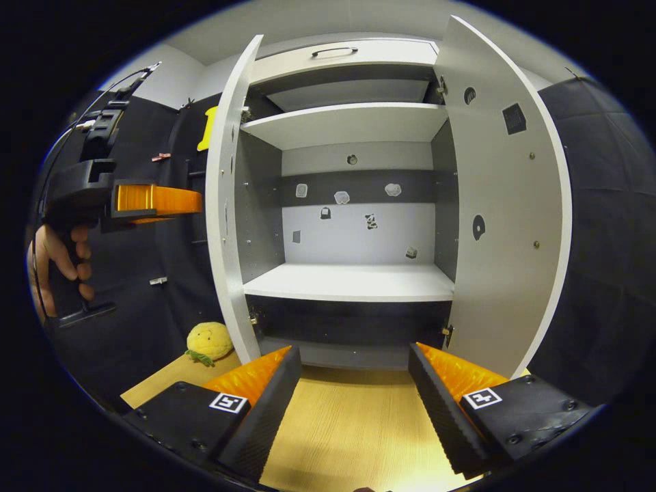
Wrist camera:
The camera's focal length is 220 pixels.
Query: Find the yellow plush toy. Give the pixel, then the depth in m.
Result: 210,339, 0.52 m
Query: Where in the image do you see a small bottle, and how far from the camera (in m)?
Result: There isn't a small bottle in this view.
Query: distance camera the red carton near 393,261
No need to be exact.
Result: I can't tell, because I don't see any red carton.
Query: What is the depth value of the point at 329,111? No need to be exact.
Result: 0.40 m
